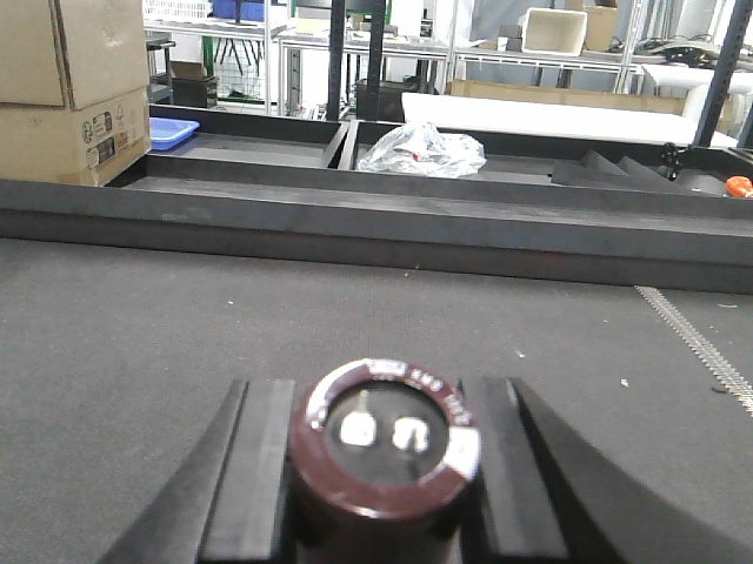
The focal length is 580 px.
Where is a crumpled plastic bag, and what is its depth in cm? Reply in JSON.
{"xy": [421, 149], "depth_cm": 141.3}
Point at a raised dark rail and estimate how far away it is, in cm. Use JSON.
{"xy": [377, 222], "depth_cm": 70.3}
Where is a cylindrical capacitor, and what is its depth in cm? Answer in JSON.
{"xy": [386, 437], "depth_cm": 9.2}
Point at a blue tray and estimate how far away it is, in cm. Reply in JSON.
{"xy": [173, 133], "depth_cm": 153.8}
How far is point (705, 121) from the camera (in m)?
1.748
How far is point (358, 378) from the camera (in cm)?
10.1
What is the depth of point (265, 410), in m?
0.102
